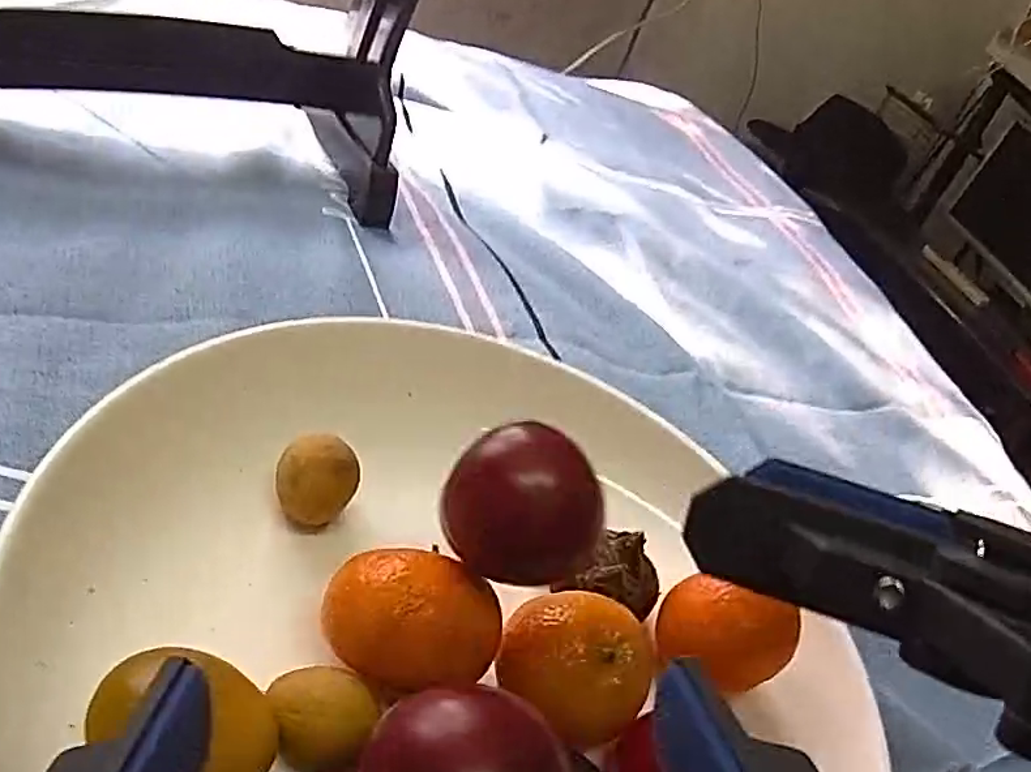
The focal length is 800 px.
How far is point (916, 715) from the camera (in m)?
0.27
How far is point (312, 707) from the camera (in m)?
0.17
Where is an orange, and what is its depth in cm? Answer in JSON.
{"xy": [407, 617], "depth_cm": 18.1}
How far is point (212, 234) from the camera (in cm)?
33.5
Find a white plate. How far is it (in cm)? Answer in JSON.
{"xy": [146, 528], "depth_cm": 20.2}
